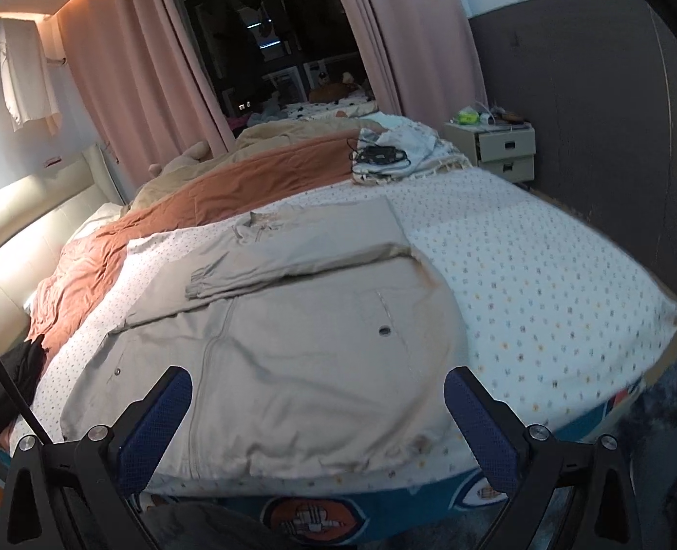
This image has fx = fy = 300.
the spot at pixel 283,158 distance from lens ... 97.5 centimetres
the spot at pixel 92,103 distance from lens ... 114.5 centimetres
the spot at pixel 365,482 distance from lens ... 23.8 centimetres
the spot at pixel 340,46 distance from lens ... 170.4 centimetres
the spot at pixel 183,142 distance from lens ... 148.4 centimetres
the spot at pixel 447,90 distance from lens ... 139.5 centimetres
Distance (the spot at pixel 92,103, the spot at pixel 392,305) ... 202.4 centimetres
the spot at pixel 392,305 camera distance ... 37.8 centimetres
